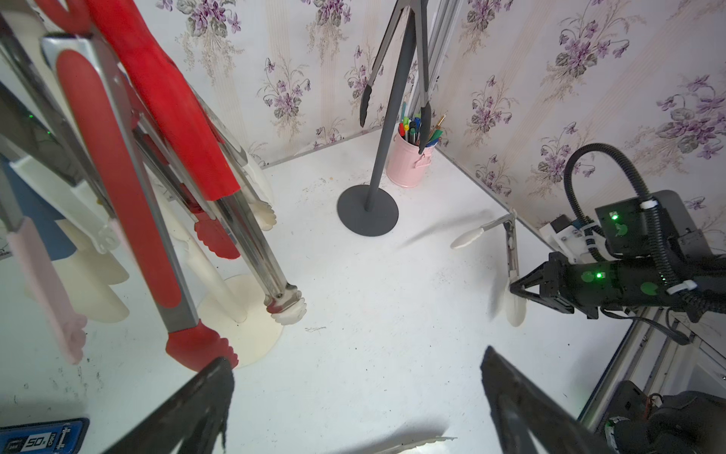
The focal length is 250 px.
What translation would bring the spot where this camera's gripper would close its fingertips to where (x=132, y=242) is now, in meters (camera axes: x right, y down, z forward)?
(-0.114, -0.042, 0.032)

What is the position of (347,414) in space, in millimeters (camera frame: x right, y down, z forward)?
(-16, 252, 359)

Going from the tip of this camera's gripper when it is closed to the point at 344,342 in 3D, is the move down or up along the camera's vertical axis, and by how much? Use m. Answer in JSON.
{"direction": "down", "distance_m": 0.130}

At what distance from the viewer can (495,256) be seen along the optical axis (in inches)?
21.76

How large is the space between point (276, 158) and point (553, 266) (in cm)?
60.9

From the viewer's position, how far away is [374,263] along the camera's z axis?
0.503m

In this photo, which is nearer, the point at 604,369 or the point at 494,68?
the point at 604,369

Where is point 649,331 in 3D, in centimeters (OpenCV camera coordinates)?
(57.5, 20.0, 50.2)

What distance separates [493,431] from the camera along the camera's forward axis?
37.2 centimetres

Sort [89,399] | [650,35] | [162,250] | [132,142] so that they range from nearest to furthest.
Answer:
1. [132,142]
2. [162,250]
3. [89,399]
4. [650,35]

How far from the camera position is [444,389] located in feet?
1.291

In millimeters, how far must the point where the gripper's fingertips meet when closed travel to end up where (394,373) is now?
350

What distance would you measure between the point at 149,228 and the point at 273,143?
0.536m

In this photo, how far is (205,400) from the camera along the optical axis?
7.8 cm

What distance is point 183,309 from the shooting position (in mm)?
152

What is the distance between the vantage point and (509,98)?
627mm

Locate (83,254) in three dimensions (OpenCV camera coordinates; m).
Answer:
(-0.200, 0.021, 0.185)

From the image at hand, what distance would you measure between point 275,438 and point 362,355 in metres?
0.151

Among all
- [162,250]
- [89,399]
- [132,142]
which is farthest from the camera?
[89,399]

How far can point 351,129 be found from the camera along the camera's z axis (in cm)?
74.5

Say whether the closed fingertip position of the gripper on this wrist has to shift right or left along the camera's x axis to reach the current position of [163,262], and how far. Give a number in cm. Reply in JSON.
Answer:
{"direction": "left", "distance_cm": 10.5}

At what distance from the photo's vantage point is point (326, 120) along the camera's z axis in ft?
2.209

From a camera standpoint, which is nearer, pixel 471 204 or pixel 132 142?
pixel 132 142

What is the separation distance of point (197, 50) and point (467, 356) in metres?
0.654

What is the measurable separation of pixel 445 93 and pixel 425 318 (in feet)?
2.033

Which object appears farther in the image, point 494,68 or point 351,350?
point 494,68

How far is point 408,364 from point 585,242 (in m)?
0.330
